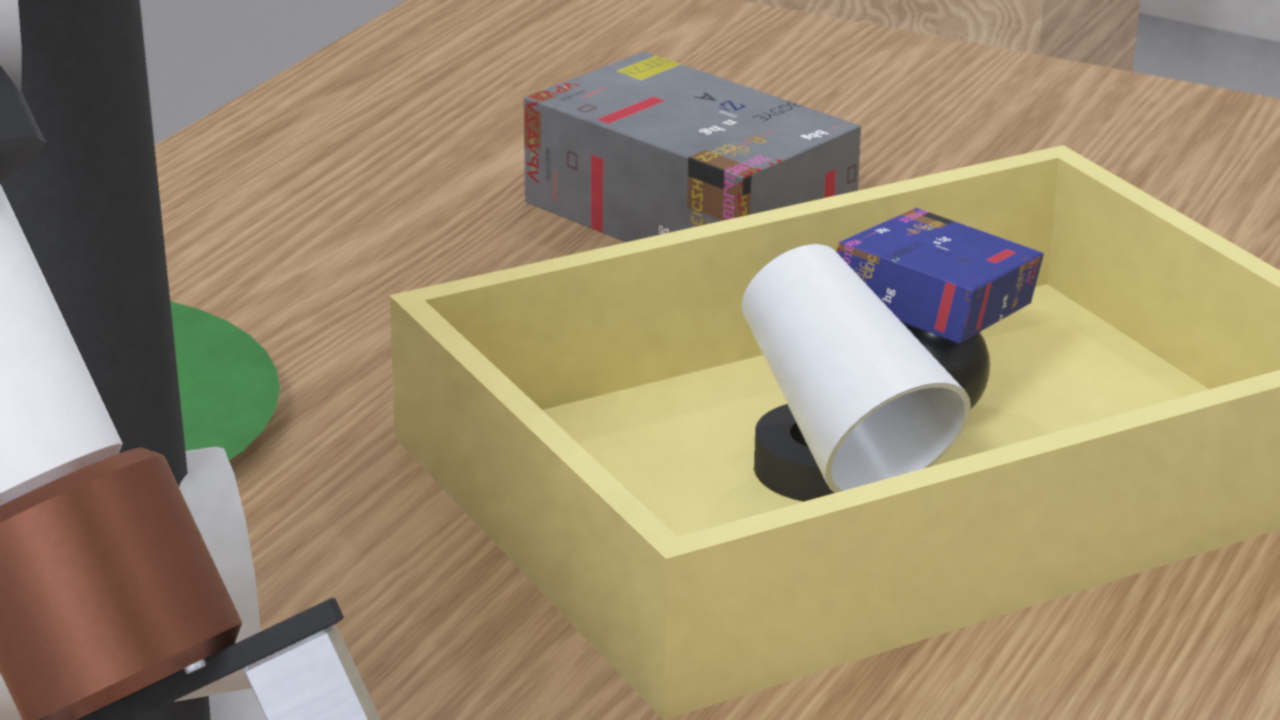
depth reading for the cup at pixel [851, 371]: 118 centimetres
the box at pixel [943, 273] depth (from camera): 125 centimetres
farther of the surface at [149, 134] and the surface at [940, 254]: The surface at [940, 254]
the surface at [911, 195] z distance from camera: 137 centimetres
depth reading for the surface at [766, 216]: 134 centimetres
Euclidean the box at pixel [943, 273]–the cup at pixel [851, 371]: 9 centimetres
